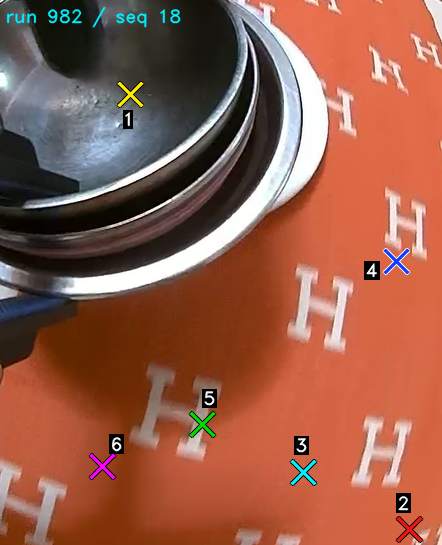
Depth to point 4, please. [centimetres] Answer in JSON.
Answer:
{"result_cm": 27.4}
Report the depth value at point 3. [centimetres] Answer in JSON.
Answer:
{"result_cm": 21.9}
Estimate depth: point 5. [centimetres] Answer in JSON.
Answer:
{"result_cm": 21.2}
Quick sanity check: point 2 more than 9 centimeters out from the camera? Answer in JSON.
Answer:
{"result": true}
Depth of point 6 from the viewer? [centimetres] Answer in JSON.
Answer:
{"result_cm": 19.2}
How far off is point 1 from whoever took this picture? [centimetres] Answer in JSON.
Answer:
{"result_cm": 13.7}
